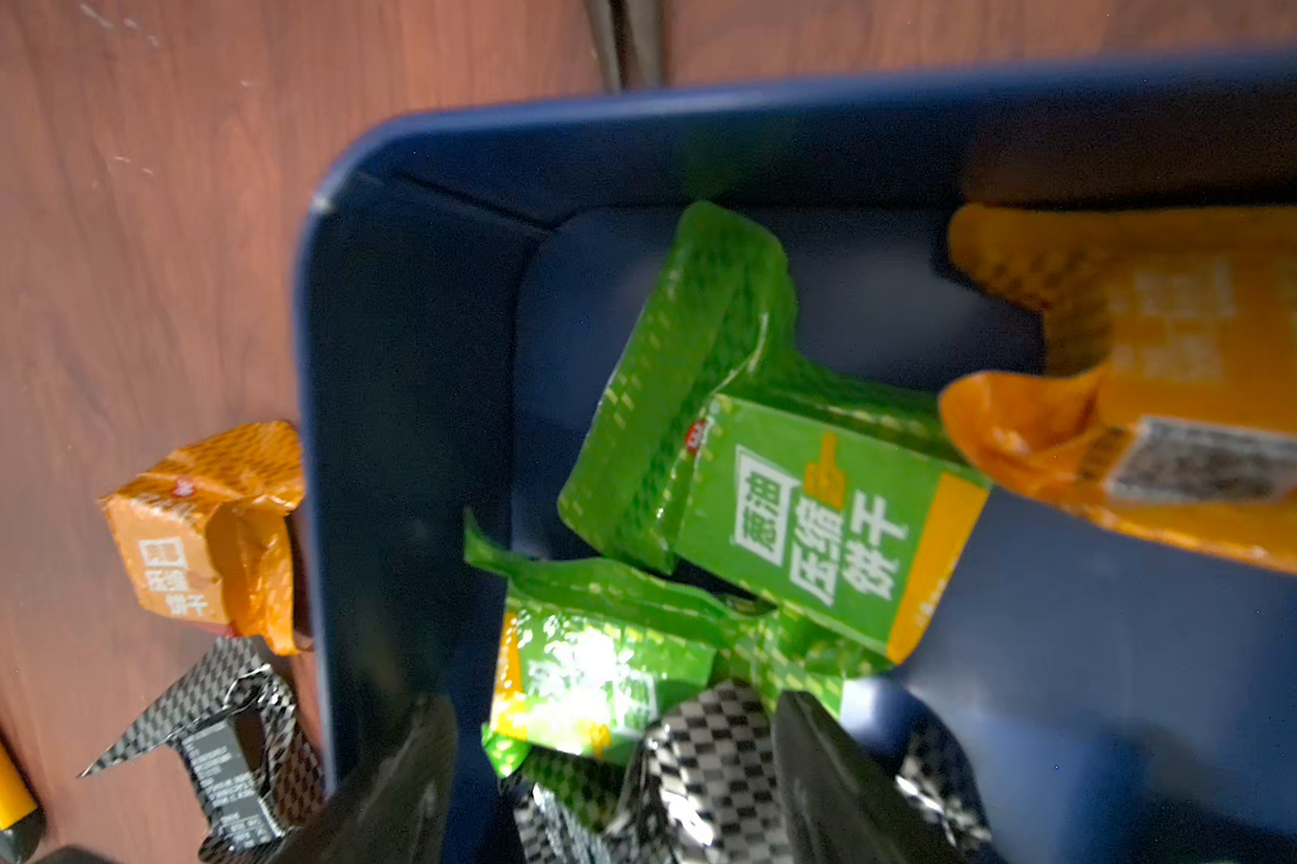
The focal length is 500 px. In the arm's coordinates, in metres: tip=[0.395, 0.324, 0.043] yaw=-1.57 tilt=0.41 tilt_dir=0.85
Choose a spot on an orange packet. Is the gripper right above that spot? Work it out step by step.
Orange packet: pixel (195, 517)
Going straight down, the gripper lands at: (630, 720)
Error right in the image ≈ -0.119 m
Error up in the image ≈ 0.024 m
Image right, in the arm's axes = (cos(yaw), sin(yaw)) = (cos(-1.57), sin(-1.57)) = (0.001, -1.000)
Image up, in the arm's axes = (-sin(yaw), cos(yaw)) = (1.000, 0.001)
Move = error right × image right + error up × image up = -0.119 × (0.001, -1.000) + 0.024 × (1.000, 0.001) = (0.024, 0.119) m
Target = tip + move = (0.395, 0.324) + (0.024, 0.119) = (0.419, 0.443) m
Length of the move = √(0.024² + 0.119²) = 0.121 m
Lined up (within 0.02 m)? 0.121 ≥ 0.02, so no
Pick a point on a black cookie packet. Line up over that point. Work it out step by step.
Black cookie packet: pixel (225, 716)
Going straight down, the gripper lands at: (630, 720)
Error right in the image ≈ -0.144 m
Error up in the image ≈ -0.048 m
Image right, in the arm's axes = (cos(yaw), sin(yaw)) = (cos(-1.57), sin(-1.57)) = (0.001, -1.000)
Image up, in the arm's axes = (-sin(yaw), cos(yaw)) = (1.000, 0.001)
Move = error right × image right + error up × image up = -0.144 × (0.001, -1.000) + (-0.048) × (1.000, 0.001) = (-0.048, 0.144) m
Target = tip + move = (0.395, 0.324) + (-0.048, 0.144) = (0.347, 0.468) m
Length of the move = √((-0.048)² + 0.144²) = 0.152 m
Lined up already (within 0.02 m)? 0.152 ≥ 0.02, so no
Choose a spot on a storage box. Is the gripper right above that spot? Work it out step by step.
Storage box: pixel (1141, 679)
Going straight down, the gripper lands at: (630, 720)
Error right in the image ≈ 0.089 m
Error up in the image ≈ 0.013 m
Image right, in the arm's axes = (cos(yaw), sin(yaw)) = (cos(-1.57), sin(-1.57)) = (0.001, -1.000)
Image up, in the arm's axes = (-sin(yaw), cos(yaw)) = (1.000, 0.001)
Move = error right × image right + error up × image up = 0.089 × (0.001, -1.000) + 0.013 × (1.000, 0.001) = (0.013, -0.089) m
Target = tip + move = (0.395, 0.324) + (0.013, -0.089) = (0.408, 0.235) m
Length of the move = √(0.013² + (-0.089)²) = 0.090 m
Lined up (within 0.02 m)? 0.090 ≥ 0.02, so no
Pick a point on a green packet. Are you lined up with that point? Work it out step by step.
Green packet: pixel (787, 474)
Going straight down, the gripper lands at: (630, 720)
Error right in the image ≈ 0.026 m
Error up in the image ≈ 0.049 m
Image right, in the arm's axes = (cos(yaw), sin(yaw)) = (cos(-1.57), sin(-1.57)) = (0.001, -1.000)
Image up, in the arm's axes = (-sin(yaw), cos(yaw)) = (1.000, 0.001)
Move = error right × image right + error up × image up = 0.026 × (0.001, -1.000) + 0.049 × (1.000, 0.001) = (0.049, -0.026) m
Target = tip + move = (0.395, 0.324) + (0.049, -0.026) = (0.444, 0.298) m
Length of the move = √(0.049² + (-0.026)²) = 0.055 m
Lined up (within 0.02 m)? 0.055 ≥ 0.02, so no
